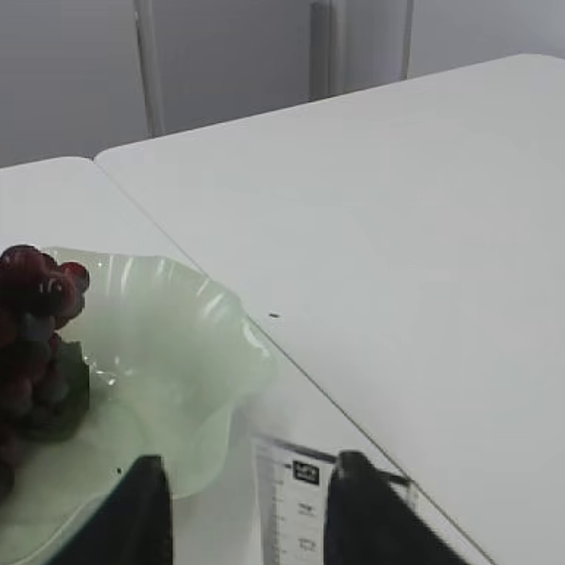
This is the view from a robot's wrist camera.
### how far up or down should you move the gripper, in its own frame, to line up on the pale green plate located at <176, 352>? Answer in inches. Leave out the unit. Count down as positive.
4.1

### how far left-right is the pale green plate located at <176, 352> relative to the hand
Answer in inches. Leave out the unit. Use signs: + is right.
-1.3

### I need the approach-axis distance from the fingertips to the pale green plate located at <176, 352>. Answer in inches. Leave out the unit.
10.0

